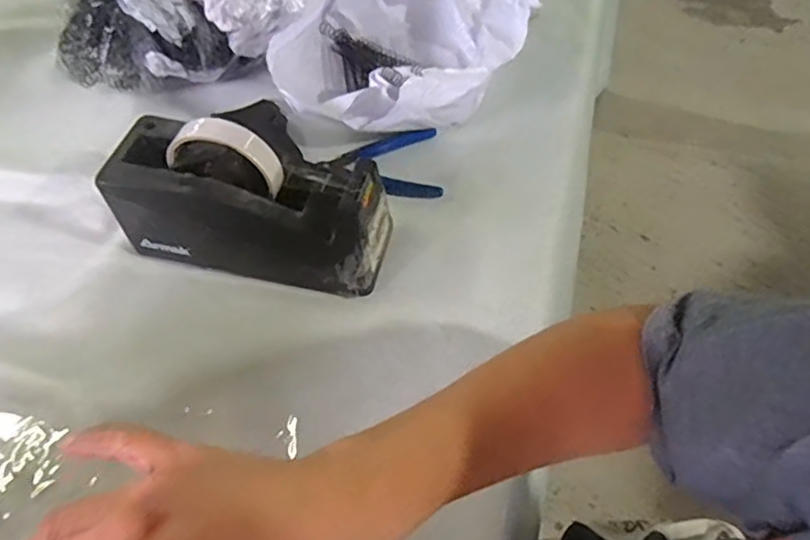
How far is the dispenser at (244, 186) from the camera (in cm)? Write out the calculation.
Edge pixels: (99, 171), (392, 231)
Actual size: about 22.8 cm
Size in the image = sqrt((392 - 99)^2 + (231 - 171)^2) = 299 px
Focal length: about 620 px
Distance = focal length * actual size / size in the image = 620 * 22.8 / 299 = 47.3 cm
